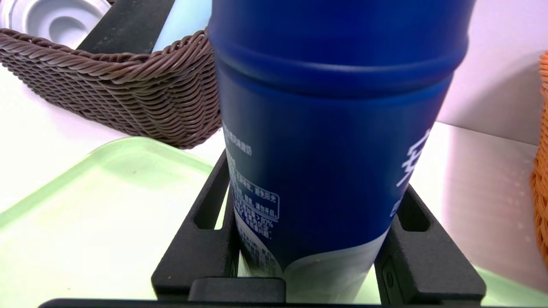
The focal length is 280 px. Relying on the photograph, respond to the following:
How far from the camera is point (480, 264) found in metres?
0.17

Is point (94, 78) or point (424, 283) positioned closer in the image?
point (424, 283)

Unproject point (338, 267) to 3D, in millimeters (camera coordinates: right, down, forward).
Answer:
(16, 29, 71)

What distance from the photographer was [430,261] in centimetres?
6.9

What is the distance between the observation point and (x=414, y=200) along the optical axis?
0.09 metres

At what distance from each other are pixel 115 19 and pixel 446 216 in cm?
35.1

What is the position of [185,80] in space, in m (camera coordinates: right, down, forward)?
(-0.065, -0.054, 0.198)

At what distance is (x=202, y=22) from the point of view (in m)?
0.25

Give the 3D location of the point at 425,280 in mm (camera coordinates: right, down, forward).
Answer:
(35, 29, 64)

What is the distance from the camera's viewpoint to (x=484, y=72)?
23.8 centimetres

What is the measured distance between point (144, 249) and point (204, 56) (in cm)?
13.8

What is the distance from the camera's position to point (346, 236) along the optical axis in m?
0.06

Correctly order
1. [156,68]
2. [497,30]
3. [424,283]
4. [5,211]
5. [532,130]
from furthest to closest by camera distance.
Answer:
[532,130]
[497,30]
[5,211]
[156,68]
[424,283]

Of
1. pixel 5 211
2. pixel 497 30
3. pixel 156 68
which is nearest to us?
pixel 156 68

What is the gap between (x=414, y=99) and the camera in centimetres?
4.4

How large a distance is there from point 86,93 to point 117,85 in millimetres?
83

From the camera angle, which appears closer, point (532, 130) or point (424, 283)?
point (424, 283)

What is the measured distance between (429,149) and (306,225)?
238 millimetres

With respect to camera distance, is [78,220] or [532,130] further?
[532,130]

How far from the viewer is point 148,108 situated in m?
0.20

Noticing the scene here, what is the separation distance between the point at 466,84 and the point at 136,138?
30.2 cm

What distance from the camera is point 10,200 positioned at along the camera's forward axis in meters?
0.22

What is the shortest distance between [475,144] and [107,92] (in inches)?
12.52
